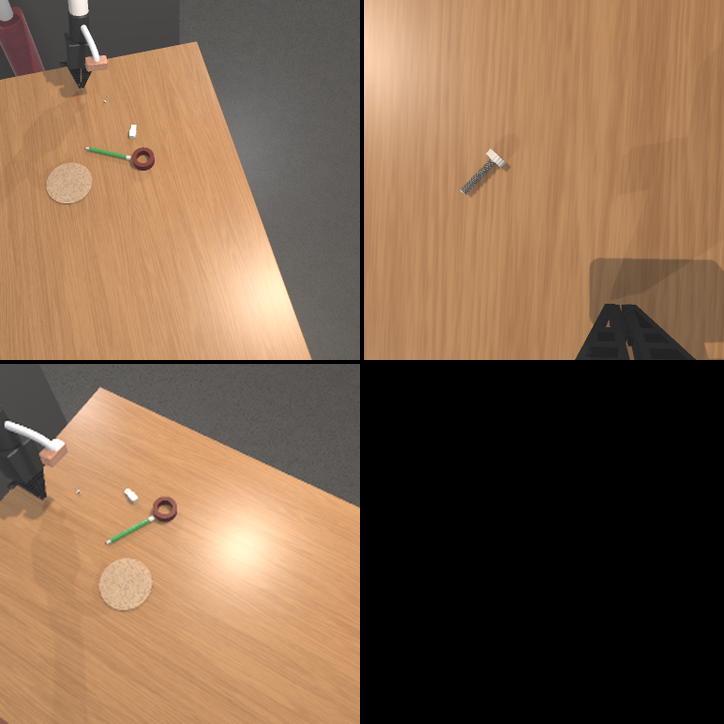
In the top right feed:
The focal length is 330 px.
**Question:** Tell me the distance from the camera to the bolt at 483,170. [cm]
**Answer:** Roughly 11.7cm.

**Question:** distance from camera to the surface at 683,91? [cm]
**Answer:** About 13.1cm from the camera.

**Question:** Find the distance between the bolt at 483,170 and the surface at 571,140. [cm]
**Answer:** 3.5cm

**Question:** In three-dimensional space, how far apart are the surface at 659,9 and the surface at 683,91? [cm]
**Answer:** About 3.4cm.

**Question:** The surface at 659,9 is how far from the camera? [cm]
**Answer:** Estimated at 12.9cm.

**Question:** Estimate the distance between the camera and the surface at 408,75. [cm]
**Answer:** It's roughly 11.7cm from the lens.

